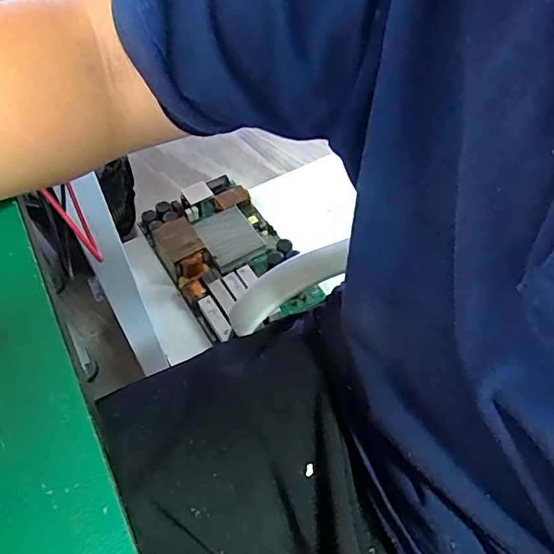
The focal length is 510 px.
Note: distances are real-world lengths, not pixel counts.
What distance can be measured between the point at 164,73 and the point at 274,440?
266 mm

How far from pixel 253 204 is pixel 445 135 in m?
0.807

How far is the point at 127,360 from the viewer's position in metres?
1.031

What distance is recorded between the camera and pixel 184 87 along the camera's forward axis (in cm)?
26.0

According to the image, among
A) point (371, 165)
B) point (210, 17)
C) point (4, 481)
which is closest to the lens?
point (4, 481)

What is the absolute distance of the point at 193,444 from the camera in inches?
15.21

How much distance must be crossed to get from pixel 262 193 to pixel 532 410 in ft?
2.607

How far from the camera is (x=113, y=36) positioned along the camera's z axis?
0.875 feet

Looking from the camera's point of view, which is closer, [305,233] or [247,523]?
[247,523]

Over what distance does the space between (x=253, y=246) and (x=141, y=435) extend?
0.596 m

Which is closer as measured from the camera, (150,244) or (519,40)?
(519,40)

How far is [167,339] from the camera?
866mm

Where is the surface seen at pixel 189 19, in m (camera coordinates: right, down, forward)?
(-0.041, -0.119, 0.241)

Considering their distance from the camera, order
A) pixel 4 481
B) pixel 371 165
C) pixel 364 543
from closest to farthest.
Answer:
pixel 4 481
pixel 371 165
pixel 364 543

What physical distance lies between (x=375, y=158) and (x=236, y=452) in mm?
240

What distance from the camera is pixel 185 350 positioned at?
86.2 cm

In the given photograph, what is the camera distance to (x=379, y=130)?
255mm

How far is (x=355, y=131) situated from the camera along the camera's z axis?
27.9 centimetres

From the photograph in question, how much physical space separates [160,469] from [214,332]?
19.46 inches

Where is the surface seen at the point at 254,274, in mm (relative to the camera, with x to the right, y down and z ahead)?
(-41, -4, 907)

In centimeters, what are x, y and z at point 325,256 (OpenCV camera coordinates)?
(4.2, -1.7, 45.5)

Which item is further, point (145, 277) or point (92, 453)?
point (145, 277)

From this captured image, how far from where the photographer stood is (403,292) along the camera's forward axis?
31.3cm
